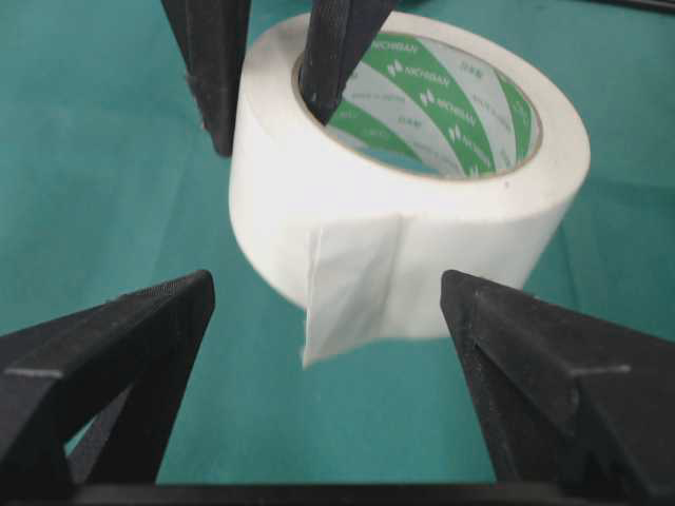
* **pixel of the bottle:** no bottle in this image
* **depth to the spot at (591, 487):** 84 mm
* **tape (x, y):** (406, 211)
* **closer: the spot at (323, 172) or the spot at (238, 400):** the spot at (323, 172)
